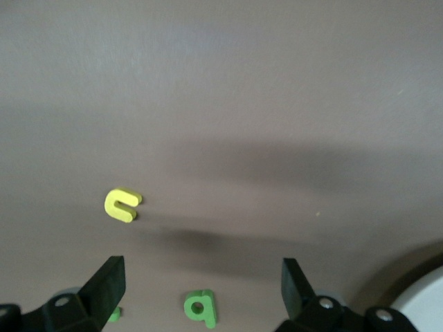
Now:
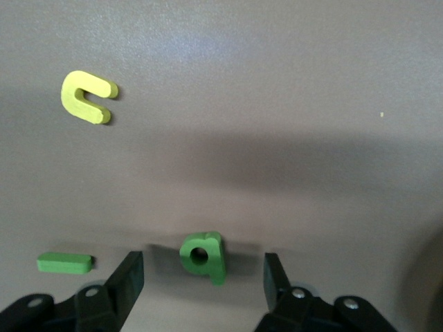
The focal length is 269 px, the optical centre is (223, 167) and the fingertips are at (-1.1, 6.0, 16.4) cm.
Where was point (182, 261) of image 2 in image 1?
[185, 311]
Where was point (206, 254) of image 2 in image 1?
[202, 306]
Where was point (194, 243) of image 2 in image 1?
[194, 299]
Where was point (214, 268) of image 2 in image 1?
[208, 316]
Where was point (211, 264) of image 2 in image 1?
[206, 313]
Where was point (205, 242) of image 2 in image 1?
[201, 298]
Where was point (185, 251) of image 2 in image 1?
[187, 305]
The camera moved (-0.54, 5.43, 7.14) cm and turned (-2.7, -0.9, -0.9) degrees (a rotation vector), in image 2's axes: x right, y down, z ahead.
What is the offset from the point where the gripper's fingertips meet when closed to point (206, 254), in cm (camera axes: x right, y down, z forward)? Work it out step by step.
In image 1: (202, 306)
Lens distortion: small
With the camera's turn undone = (202, 306) rotated by (2.7, 0.9, 0.9) degrees = (205, 290)
Shift in y = 290 - 254 = 36 px
Pixels from centre = 290 - 167 = 123 px
Depth = (focal length · move down - pixels from centre · move ahead) / shift = (269 · 5.43 - 123 · 7.14) / 36 = (1460.67 - 878.22) / 36 = 582.45 / 36 = 16.2 cm
Right of the camera = (x - centre x) · depth / focal length = (206 - 223) · 16.2 / 269 = -1.0 cm
Down from the camera = (y - centre y) · depth / focal length = (254 - 167) · 16.2 / 269 = 5.2 cm
Offset = (right, down, depth) - fingertips = (-1.0, 5.2, 16.2) - (-1.1, 6.0, 16.4) = (0.1, -0.8, -0.2) cm
Would the fingertips close on that exact spot? yes
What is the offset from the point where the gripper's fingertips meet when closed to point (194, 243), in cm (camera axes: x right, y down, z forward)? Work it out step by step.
In image 1: (194, 299)
Lens distortion: small
With the camera's turn undone = (194, 299) rotated by (2.7, 0.9, 0.9) degrees = (197, 283)
Shift in y = 283 - 243 = 40 px
Pixels from centre = 283 - 167 = 116 px
Depth = (focal length · move down - pixels from centre · move ahead) / shift = (269 · 5.43 - 116 · 7.14) / 40 = (1460.67 - 828.24) / 40 = 632.43 / 40 = 15.8 cm
Right of the camera = (x - centre x) · depth / focal length = (194 - 223) · 15.8 / 269 = -1.7 cm
Down from the camera = (y - centre y) · depth / focal length = (243 - 167) · 15.8 / 269 = 4.5 cm
Offset = (right, down, depth) - fingertips = (-1.7, 4.5, 15.8) - (-1.1, 6.0, 16.4) = (-0.6, -1.5, -0.6) cm
Would the fingertips close on that exact spot? maybe
